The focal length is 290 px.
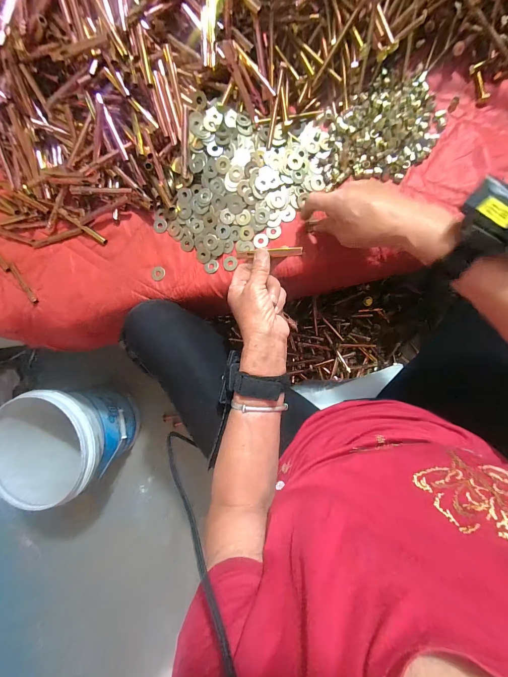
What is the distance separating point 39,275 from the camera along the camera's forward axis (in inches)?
18.74

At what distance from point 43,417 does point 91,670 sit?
135.1cm

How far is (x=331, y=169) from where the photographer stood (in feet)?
1.324

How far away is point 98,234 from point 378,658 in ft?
1.787

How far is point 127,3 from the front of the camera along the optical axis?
36.7cm

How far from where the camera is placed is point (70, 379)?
104.7cm

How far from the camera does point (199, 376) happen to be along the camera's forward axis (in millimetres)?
431

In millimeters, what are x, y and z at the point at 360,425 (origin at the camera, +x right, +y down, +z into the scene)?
(134, 109, 362)

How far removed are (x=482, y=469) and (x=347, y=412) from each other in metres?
0.156

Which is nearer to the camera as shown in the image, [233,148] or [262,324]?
[262,324]

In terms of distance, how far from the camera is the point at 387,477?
27.6 cm

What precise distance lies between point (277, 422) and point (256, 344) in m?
0.101

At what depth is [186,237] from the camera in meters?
0.435

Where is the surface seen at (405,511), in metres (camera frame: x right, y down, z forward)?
(0.124, 0.141, 0.235)

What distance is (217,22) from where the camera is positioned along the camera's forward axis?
36.5 cm

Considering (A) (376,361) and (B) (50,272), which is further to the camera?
(A) (376,361)

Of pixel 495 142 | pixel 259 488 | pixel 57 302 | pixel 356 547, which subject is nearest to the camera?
pixel 356 547

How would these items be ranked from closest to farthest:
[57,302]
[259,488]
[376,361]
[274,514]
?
[274,514] → [259,488] → [57,302] → [376,361]

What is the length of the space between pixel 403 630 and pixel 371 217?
0.322m

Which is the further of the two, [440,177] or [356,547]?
[440,177]

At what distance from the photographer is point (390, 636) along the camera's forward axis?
0.159 m

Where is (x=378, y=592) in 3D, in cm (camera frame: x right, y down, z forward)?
(7.9, 16.0, 18.2)

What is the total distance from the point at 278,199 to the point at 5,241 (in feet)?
1.539
